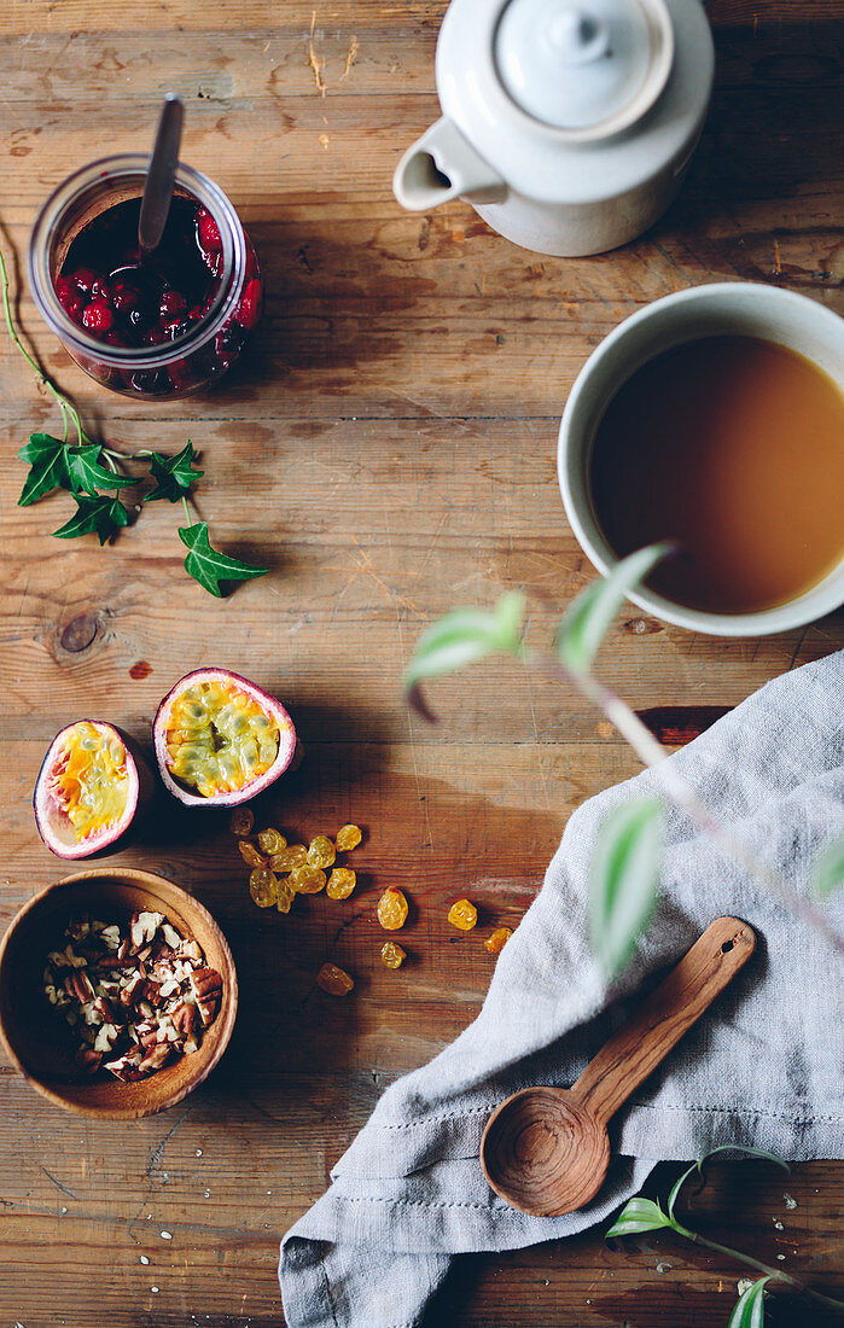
estimated depth of the jar rim @ 115,174 - 0.451 m.
estimated depth of the wooden spoon @ 577,1117 - 0.452 m.
estimated depth of the glass jar - 0.444 m.
estimated depth of the wooden spoon handle @ 664,1017 - 0.449 m.
estimated depth of the halved passion fruit @ 221,739 - 0.467 m.
the halved passion fruit @ 221,739 physical width - 0.049 m.
width of the glass jar in scene - 0.073 m.
width (the jar rim @ 115,174) - 0.071 m.
